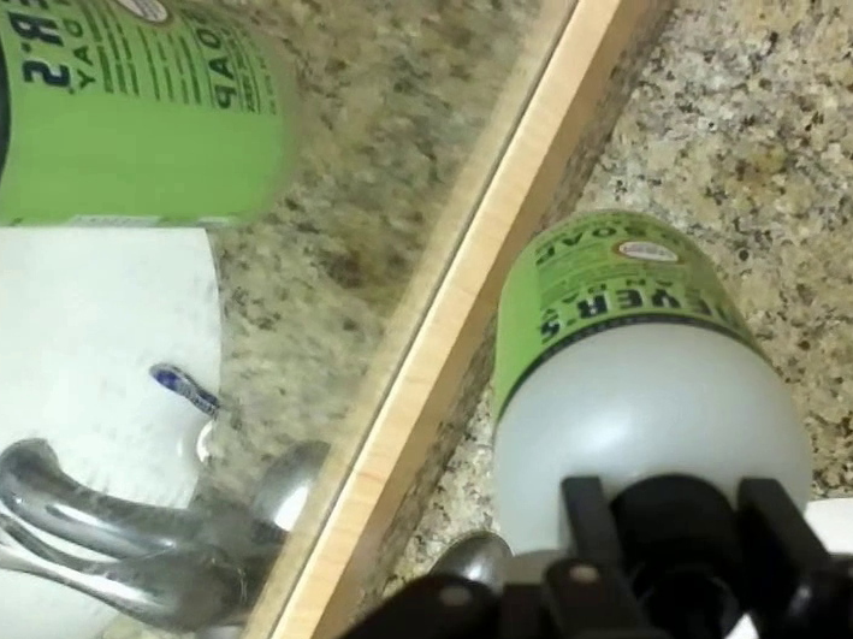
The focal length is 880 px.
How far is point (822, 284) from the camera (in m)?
0.473
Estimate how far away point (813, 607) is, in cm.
12.9
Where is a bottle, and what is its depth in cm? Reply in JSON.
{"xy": [641, 395], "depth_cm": 17.0}
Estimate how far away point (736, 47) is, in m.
0.472
